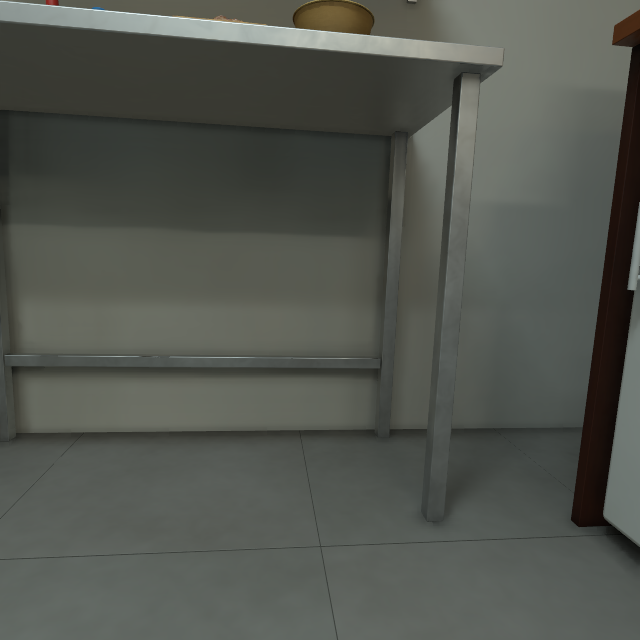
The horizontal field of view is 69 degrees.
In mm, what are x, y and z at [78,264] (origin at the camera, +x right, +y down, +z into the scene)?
(-630, -145, 1202)

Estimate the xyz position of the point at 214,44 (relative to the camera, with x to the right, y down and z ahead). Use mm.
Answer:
(-163, -426, 712)

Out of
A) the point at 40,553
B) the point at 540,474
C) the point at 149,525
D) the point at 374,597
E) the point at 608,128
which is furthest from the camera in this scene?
the point at 608,128

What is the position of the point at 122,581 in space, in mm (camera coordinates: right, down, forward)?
(-308, 408, 719)

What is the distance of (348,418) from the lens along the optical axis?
135.5 cm

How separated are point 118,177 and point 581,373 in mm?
1443

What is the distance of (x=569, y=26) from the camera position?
1.25m

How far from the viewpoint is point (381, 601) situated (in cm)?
69.8

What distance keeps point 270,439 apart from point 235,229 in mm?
579

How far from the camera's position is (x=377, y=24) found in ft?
3.92

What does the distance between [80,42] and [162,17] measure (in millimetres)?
146

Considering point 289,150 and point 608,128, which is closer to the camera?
point 289,150

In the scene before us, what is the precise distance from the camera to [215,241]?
4.045 feet

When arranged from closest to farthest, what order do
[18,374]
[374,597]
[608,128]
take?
[374,597]
[18,374]
[608,128]

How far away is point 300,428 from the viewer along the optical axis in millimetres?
1343

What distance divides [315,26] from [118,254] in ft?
2.47

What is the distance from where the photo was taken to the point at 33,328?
1214mm

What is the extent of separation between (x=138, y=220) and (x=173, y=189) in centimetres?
12.2

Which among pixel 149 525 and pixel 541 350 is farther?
pixel 541 350

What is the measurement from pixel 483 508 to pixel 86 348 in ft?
3.46

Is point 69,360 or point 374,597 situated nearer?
point 374,597

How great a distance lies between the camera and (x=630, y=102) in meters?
0.80

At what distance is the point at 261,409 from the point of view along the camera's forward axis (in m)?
1.32
